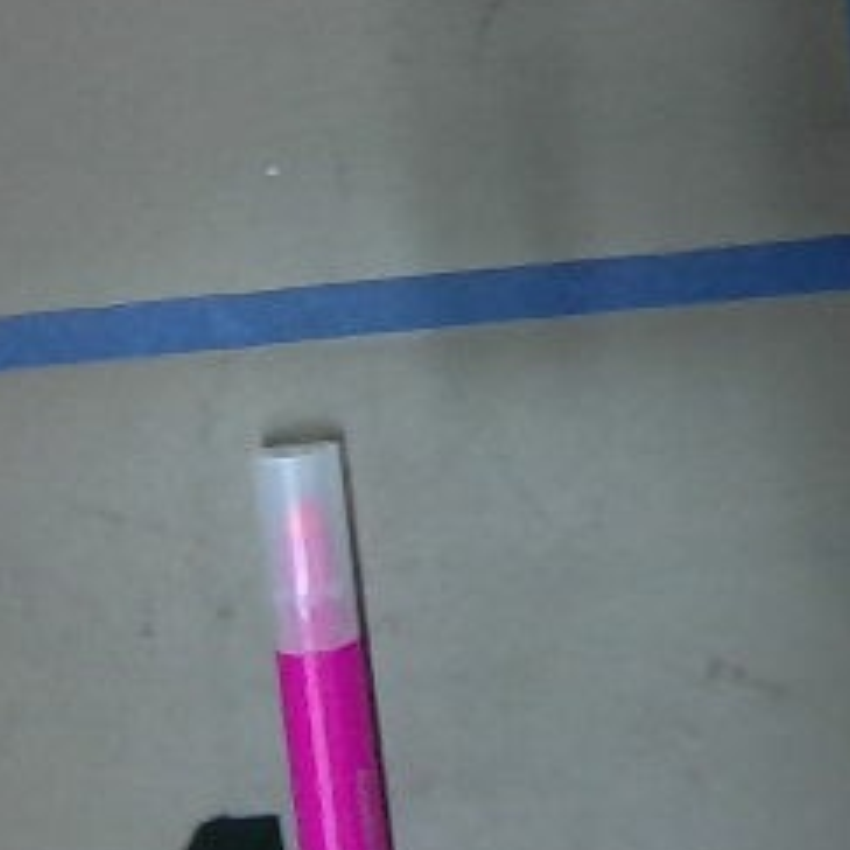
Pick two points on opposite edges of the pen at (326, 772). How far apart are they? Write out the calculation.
Real size ≈ 1.5 cm
Endpoints: (292, 777), (379, 766)
Size in the image = √((379 − 292)² + (777 − 766)²) = 88 px
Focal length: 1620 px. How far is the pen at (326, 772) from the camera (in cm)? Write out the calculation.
Distance from the camera = focal length × real size ÷ size in the image = 1620 × 1.5 ÷ 88 = 27.6 cm
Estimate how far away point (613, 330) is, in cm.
28.4
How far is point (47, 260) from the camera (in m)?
0.283
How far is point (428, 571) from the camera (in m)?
0.288
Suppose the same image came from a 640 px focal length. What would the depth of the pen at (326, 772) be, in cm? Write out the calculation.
Distance from the camera = focal length × real size ÷ size in the image = 640 × 1.5 ÷ 88 = 10.9 cm
